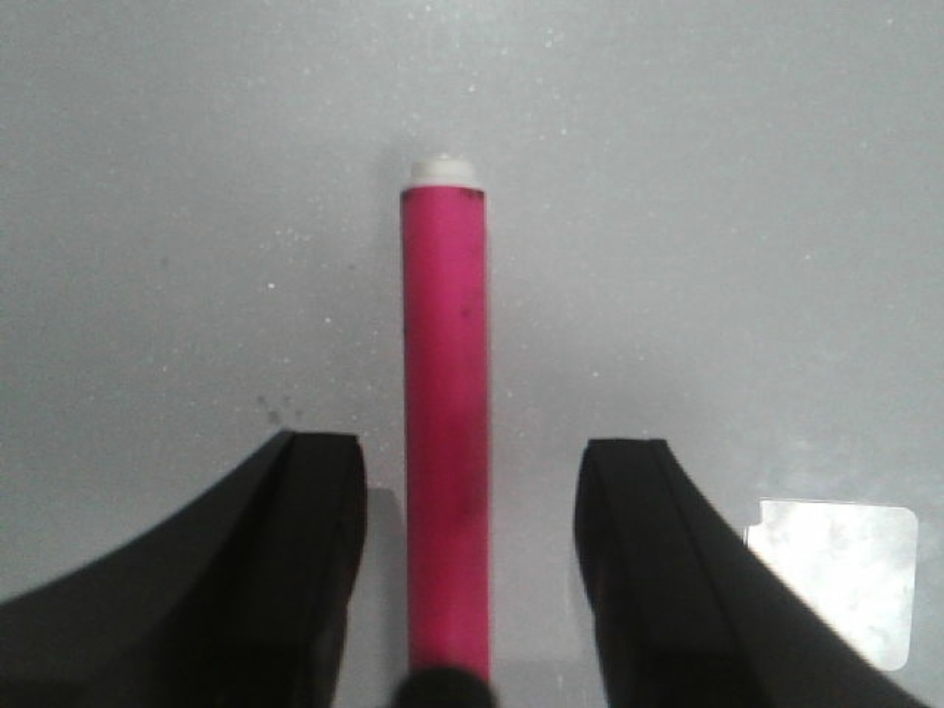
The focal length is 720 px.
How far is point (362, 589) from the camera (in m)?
0.148
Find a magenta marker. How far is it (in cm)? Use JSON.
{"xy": [444, 198], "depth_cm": 12.9}
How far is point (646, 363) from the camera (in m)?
0.144
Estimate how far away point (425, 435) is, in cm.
13.2
